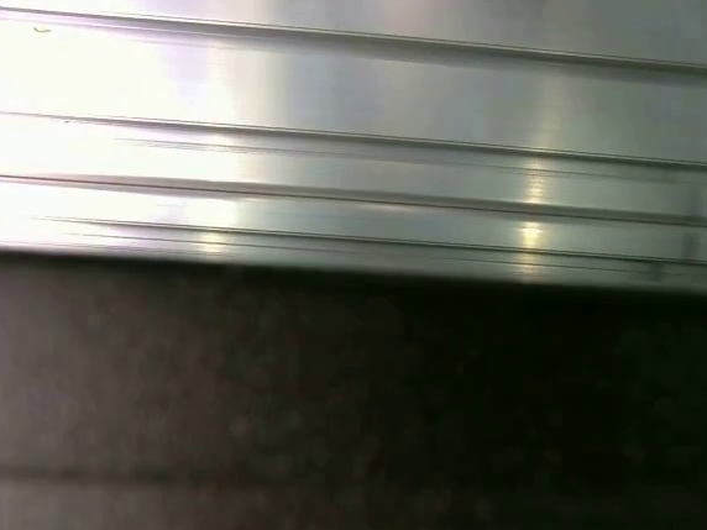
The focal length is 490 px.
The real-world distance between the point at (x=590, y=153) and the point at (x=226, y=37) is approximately 15.6 centimeters.
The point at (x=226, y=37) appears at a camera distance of 19.6 centimeters.
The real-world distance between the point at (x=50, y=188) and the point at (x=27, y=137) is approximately 2.2 centimeters.
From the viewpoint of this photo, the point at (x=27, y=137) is 20.4 centimeters away.
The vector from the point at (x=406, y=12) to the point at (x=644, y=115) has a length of 10.8 centimeters.
